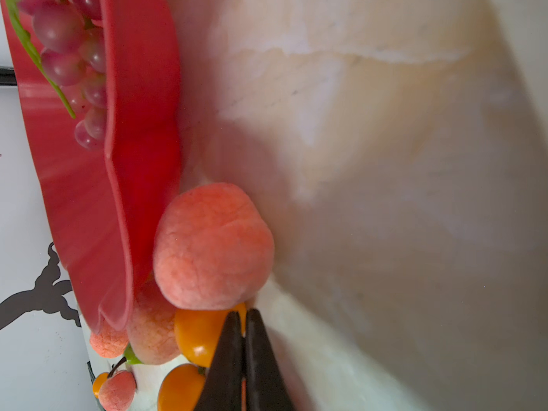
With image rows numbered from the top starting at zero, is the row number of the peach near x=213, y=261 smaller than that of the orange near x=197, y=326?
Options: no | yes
yes
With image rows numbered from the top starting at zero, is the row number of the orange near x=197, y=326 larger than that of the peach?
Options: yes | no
yes
